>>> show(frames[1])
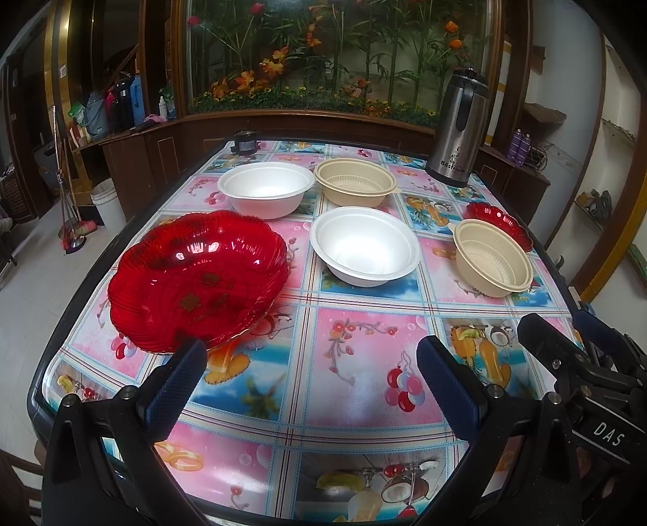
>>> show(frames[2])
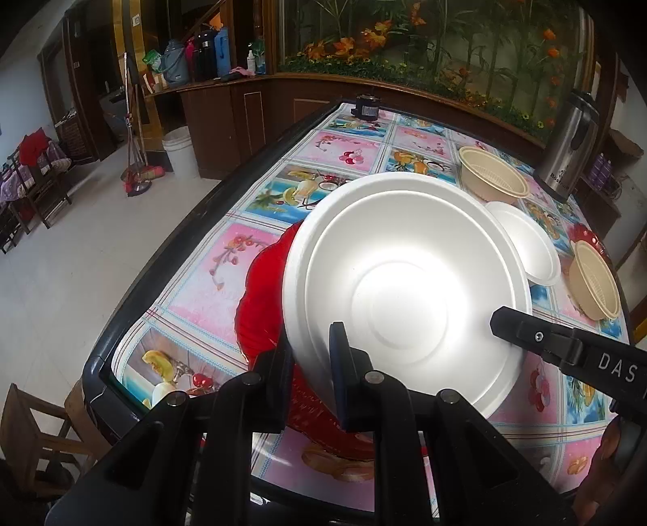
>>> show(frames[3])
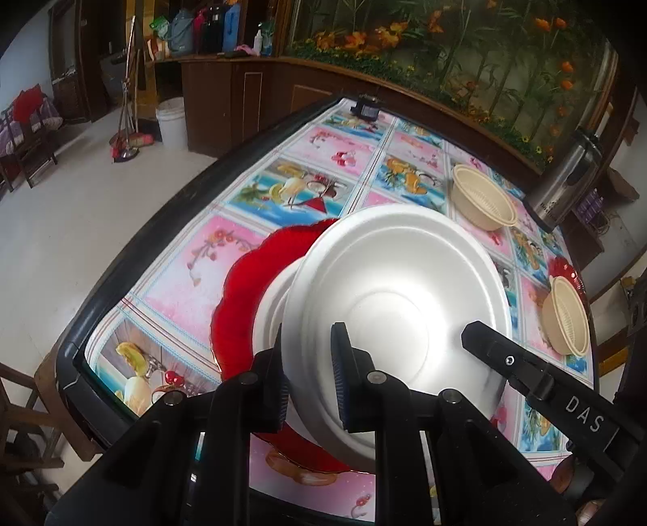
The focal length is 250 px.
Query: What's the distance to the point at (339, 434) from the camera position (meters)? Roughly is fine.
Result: ~0.08 meters
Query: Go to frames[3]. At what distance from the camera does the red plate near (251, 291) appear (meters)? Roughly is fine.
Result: ~0.17 meters
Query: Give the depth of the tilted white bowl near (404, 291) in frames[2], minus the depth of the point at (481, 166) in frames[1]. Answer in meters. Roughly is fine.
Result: -1.02 meters
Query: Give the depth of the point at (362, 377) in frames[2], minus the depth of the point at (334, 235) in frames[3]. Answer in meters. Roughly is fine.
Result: -0.03 meters
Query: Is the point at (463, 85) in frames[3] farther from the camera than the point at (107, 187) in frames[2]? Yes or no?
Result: No
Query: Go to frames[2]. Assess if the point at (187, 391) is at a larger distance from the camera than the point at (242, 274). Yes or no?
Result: No
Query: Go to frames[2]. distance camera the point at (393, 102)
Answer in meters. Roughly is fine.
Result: ~1.05 meters
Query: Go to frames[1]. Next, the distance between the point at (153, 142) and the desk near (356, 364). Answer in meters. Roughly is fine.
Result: ~1.57 meters
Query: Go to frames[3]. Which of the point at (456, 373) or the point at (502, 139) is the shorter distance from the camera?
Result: The point at (456, 373)
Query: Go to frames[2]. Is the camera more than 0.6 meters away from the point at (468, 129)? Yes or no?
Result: Yes
